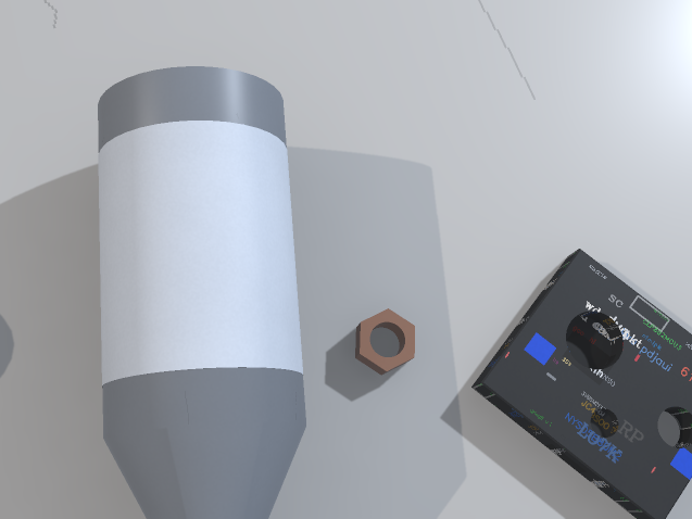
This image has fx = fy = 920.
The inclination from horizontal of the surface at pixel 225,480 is 29 deg.
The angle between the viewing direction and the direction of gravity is 17 deg.
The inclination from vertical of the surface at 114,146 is 38 deg.
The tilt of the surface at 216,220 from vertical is 79 deg.
